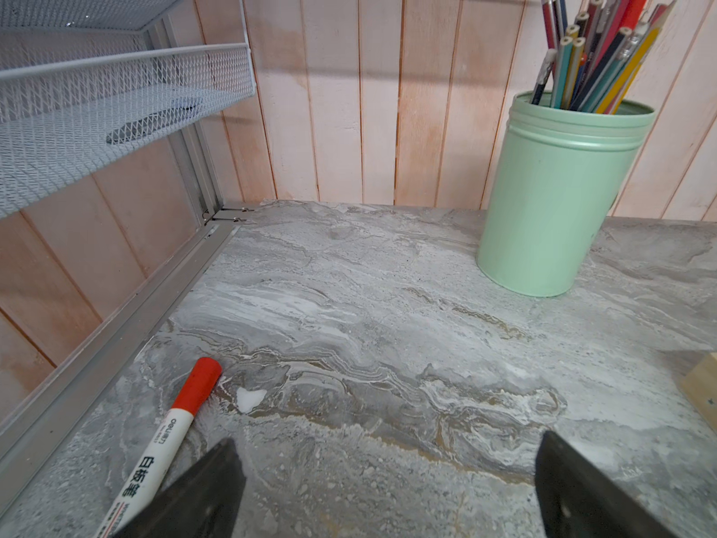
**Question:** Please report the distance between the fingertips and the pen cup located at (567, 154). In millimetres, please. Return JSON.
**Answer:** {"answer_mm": 231}

